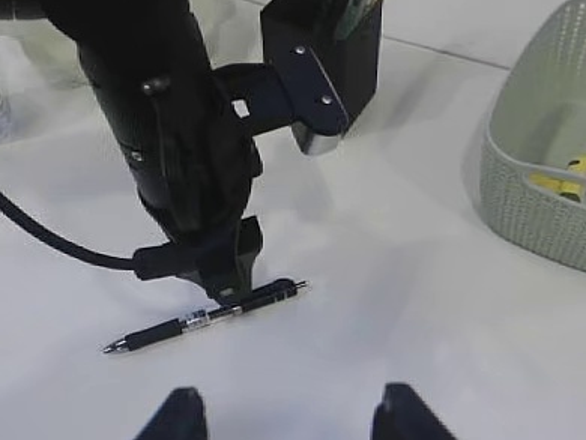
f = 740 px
how much do we shift the wrist sideways to center the fingers on the basket at column 513, row 182
[inches] Count right as positive.
=> +6.2
Checking: how far is the basket at column 513, row 182 from my camera right now? [inches]
=> 19.2
